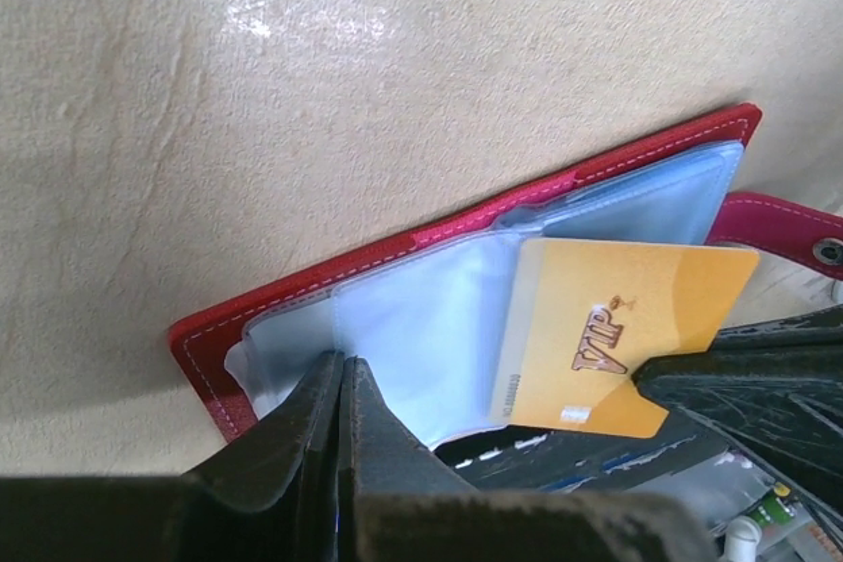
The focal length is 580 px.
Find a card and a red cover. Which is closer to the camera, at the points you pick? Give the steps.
Card: pixel (620, 303), depth ≈ 15.0 cm
Red cover: pixel (207, 333), depth ≈ 12.2 cm
Comparison: 12.2 < 15.0
Closer to the camera: red cover
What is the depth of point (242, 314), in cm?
12.4
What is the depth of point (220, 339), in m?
0.125
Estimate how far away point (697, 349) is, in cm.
15.8
